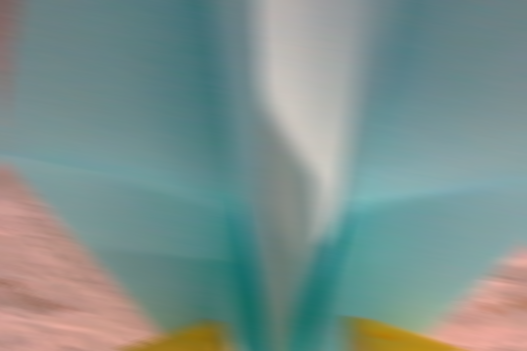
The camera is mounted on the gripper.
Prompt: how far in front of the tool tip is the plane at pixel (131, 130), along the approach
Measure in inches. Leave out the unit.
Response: 1.0

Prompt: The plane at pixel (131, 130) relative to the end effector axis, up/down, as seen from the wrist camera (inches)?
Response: up 2.0

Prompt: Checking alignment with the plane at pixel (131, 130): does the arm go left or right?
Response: left

